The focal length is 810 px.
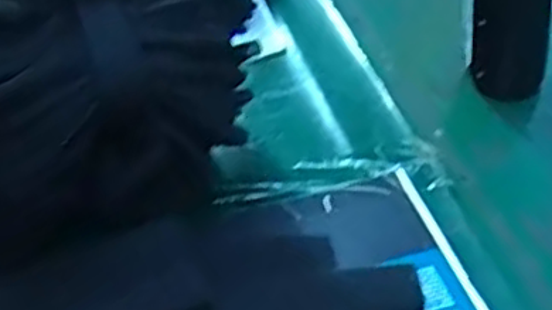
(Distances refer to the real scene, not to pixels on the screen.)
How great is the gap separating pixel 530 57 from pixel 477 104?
2.15 inches

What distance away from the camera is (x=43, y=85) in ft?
1.441

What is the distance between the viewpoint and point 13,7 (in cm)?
43.0

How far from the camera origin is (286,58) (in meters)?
0.677

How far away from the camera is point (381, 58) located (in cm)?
67.3

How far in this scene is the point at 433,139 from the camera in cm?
61.1

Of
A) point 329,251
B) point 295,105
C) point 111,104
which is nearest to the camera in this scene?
point 111,104

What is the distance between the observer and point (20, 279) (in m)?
0.510

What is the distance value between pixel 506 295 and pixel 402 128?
0.486ft

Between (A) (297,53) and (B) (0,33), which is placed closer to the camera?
(B) (0,33)

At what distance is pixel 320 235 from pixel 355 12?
260mm

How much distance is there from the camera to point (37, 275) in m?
0.506

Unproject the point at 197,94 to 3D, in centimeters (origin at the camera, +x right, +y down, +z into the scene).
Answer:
(-4.9, -3.8, 50.2)

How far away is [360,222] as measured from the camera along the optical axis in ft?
1.815

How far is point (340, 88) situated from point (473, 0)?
120 millimetres

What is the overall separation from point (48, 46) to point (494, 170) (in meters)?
0.329

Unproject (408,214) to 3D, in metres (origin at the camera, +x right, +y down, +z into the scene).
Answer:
(0.088, 0.039, 0.554)

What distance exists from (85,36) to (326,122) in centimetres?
22.7

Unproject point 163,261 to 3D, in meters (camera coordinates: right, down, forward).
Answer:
(-0.069, 0.065, 0.496)

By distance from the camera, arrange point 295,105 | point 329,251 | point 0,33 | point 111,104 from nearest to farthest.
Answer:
point 0,33
point 111,104
point 329,251
point 295,105

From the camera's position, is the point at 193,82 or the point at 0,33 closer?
the point at 0,33

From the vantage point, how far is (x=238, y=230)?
52.8cm

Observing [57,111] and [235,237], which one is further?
[235,237]
